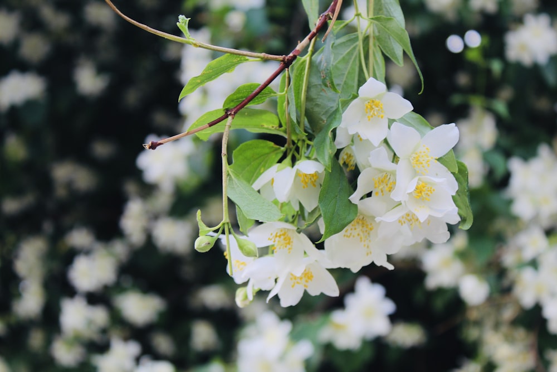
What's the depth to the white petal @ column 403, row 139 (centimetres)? approximately 41.2 cm
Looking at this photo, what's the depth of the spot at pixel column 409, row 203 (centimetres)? approximately 40.5 cm
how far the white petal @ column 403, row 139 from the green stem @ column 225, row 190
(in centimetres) approximately 9.2 cm
